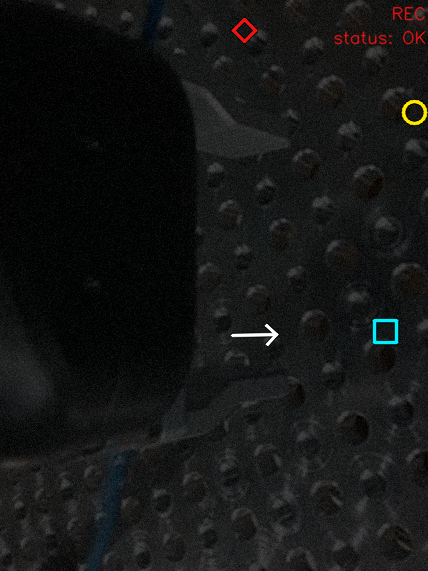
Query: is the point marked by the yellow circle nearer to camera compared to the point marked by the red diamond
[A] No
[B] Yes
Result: [B] Yes
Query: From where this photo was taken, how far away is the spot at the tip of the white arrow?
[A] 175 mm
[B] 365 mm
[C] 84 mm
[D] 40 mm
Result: [A] 175 mm
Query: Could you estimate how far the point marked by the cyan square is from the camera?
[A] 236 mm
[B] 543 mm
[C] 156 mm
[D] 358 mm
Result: [C] 156 mm
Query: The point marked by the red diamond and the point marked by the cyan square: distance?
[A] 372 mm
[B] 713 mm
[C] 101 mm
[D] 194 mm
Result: [C] 101 mm
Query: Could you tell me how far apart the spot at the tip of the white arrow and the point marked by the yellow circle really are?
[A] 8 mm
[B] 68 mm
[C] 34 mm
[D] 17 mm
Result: [B] 68 mm
